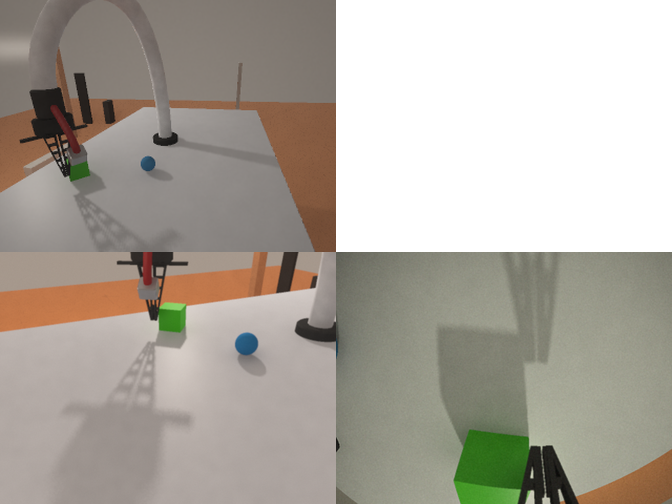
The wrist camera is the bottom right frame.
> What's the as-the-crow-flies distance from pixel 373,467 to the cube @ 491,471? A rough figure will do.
About 23 cm, straight-line.
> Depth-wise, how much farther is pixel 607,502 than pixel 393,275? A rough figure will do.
Close to 159 cm.
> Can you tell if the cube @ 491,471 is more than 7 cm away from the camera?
yes
